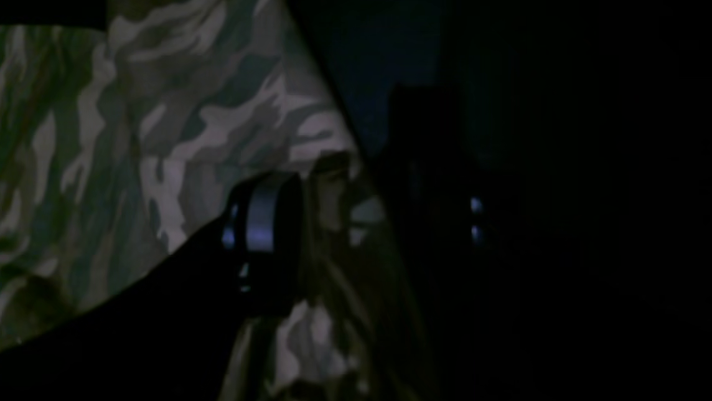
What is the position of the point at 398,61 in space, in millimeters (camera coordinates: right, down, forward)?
(25, -81, 199)

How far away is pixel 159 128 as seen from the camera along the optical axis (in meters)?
0.188

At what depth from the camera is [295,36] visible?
0.197 meters

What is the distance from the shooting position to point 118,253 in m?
0.193

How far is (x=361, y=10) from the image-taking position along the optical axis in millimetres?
204

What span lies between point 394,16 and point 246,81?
95 mm

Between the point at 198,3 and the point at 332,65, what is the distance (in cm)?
9.1

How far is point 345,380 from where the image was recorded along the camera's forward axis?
0.160 meters

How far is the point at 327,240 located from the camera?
0.163 meters

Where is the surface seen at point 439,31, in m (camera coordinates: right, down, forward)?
(0.049, -0.100, 0.201)

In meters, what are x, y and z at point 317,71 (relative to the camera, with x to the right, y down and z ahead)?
(-0.022, -0.073, 0.193)

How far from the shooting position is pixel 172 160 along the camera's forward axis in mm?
187

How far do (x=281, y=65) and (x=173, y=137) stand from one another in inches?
2.83

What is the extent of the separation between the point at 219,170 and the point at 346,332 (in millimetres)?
109

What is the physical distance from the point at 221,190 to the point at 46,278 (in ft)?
0.377

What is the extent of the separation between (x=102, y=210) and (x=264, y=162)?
10.0 centimetres

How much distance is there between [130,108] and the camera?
0.191 meters

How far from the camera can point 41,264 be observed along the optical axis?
196 millimetres
